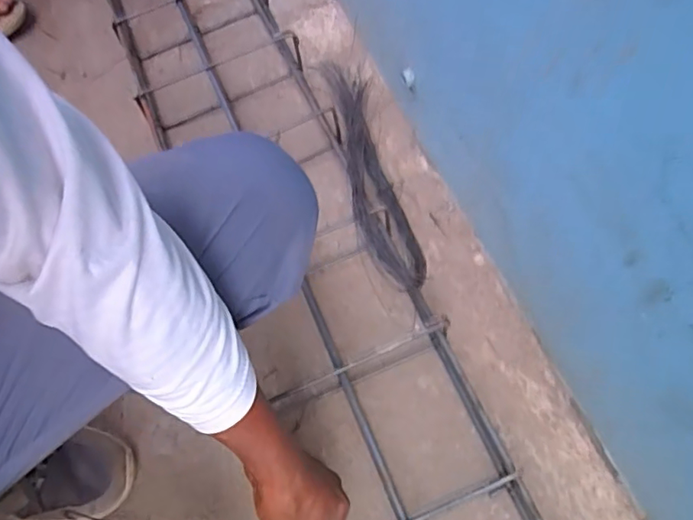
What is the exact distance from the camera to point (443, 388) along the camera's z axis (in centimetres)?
65.9

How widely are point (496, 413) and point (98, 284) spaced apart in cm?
48.5

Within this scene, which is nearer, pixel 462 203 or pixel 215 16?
pixel 462 203

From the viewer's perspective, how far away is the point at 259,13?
919 millimetres

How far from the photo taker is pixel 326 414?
0.65m

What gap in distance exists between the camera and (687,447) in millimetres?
468

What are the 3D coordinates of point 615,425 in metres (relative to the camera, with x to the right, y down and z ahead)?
(0.277, 0.170, 0.569)

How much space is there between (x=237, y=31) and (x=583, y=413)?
76.0cm

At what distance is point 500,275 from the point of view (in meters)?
0.68

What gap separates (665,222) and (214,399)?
341mm

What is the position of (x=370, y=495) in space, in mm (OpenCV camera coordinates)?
(26, 260, 609)

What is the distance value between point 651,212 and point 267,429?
32.5 centimetres

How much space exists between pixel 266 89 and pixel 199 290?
0.58 meters

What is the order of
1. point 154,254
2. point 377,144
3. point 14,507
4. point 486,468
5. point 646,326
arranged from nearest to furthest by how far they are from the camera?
point 154,254 → point 646,326 → point 14,507 → point 486,468 → point 377,144

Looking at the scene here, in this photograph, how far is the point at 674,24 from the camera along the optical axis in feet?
1.09

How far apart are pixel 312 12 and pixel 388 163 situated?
319 millimetres

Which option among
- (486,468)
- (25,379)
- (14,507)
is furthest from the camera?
(486,468)

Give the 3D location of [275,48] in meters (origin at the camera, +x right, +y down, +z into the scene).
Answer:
(-0.108, -0.320, 0.837)

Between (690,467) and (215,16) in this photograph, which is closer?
(690,467)

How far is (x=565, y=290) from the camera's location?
0.56 m

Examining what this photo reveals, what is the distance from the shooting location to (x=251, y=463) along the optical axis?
435 mm

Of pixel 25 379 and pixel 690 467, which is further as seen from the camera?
pixel 690 467

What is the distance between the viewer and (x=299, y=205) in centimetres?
44.5
